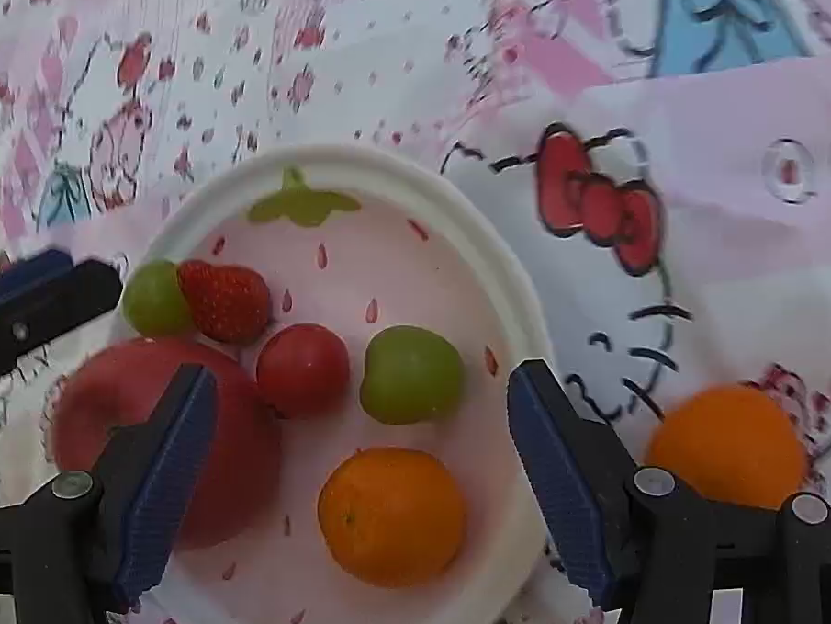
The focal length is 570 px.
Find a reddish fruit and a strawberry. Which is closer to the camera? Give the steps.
Reddish fruit: pixel (305, 361), depth ≈ 18.3 cm
Strawberry: pixel (229, 299), depth ≈ 20.4 cm
Compare the depths: 18.3 < 20.4
Closer to the camera: reddish fruit
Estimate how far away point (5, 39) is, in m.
0.37
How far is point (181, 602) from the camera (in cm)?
18.3
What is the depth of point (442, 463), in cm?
15.8
